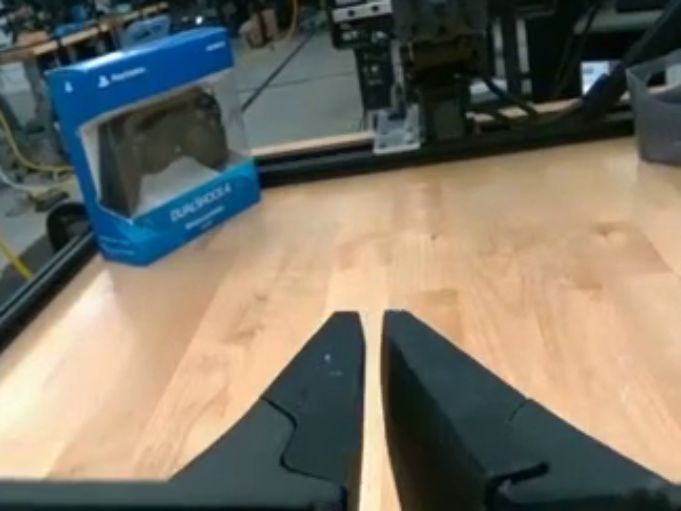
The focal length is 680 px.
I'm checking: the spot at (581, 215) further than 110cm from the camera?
No

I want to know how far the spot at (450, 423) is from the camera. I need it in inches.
From the viewpoint of this photo, the spot at (450, 423) is 2.8in away.

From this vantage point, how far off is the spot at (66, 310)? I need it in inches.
Along the camera's viewing axis, the spot at (66, 310) is 22.4in out.

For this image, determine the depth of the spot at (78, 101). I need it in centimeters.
The distance from the camera to the spot at (78, 101) is 56.4cm.

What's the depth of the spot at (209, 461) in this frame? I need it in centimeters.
From where the picture was taken, the spot at (209, 461) is about 6.2cm away.

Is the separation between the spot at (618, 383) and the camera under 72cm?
Yes

